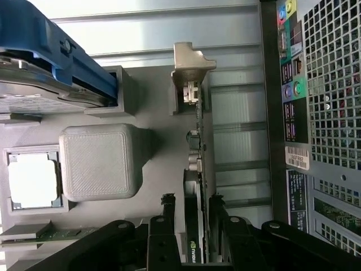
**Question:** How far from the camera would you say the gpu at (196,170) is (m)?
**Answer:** I'd say 0.150 metres.

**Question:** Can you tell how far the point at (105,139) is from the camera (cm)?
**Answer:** Roughly 8.0 centimetres.

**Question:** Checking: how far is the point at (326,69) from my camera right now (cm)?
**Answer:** The point at (326,69) sits about 15.0 centimetres away.

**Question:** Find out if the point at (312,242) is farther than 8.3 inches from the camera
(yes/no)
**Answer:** no

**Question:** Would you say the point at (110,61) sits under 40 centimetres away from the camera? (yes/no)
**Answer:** yes

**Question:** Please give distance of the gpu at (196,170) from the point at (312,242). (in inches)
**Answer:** That's roughly 3.1 inches.

